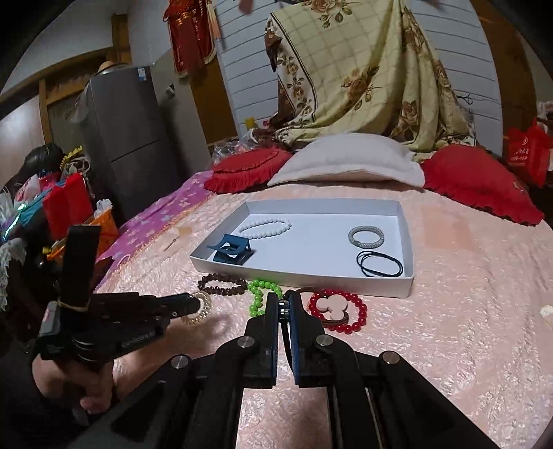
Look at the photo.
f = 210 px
- Tell me the distance from the viewpoint to the spot at pixel (149, 228).
- About 61.3 centimetres from the camera.
- How much distance separates the camera from the spot at pixel (144, 321)?
- The depth is 14.5 centimetres.
- Depth ordering question: the spot at pixel (168, 262) in front of the spot at pixel (329, 159) relative to the camera?
- Yes.
- How far is the spot at pixel (144, 321) to the spot at pixel (307, 249)?
- Just about 25.7 centimetres.
- Which is more close to camera, the spot at pixel (307, 249) or the spot at pixel (223, 66)?
- That's the spot at pixel (307, 249).
- Give me the range from the camera to the spot at pixel (110, 289).
- The spot at pixel (110, 289) sits about 36.1 centimetres away.
